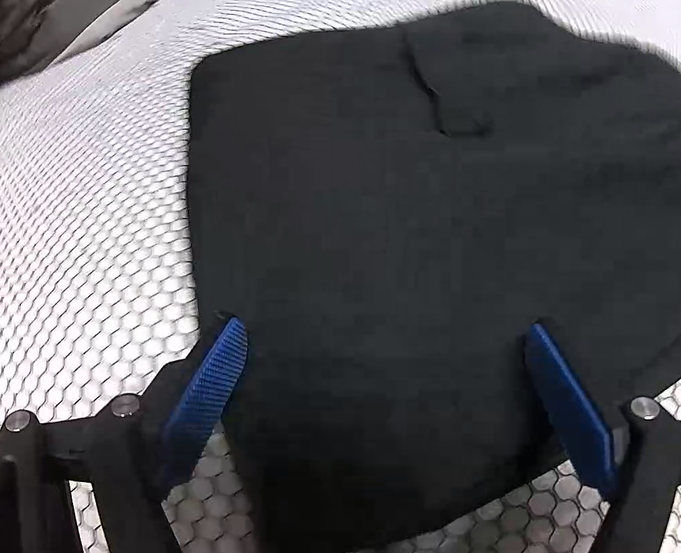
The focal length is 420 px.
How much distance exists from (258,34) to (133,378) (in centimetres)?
33.3

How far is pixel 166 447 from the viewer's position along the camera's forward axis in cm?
7.2

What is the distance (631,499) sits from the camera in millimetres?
47

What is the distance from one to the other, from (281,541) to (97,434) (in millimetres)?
74

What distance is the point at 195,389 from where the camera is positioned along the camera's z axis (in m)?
0.090

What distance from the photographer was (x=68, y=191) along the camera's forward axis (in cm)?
23.5

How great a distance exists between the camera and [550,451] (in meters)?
0.116

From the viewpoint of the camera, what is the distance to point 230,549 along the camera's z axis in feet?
0.396

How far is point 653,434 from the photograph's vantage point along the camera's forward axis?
0.194ft

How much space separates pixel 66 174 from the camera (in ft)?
0.807

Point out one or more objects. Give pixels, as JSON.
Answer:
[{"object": "bed", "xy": [25, 258]}]

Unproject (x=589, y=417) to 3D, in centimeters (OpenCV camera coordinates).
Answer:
(5.0, 3.1, 7.2)

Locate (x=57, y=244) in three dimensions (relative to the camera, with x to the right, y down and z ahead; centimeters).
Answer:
(-16.9, -1.2, 20.8)
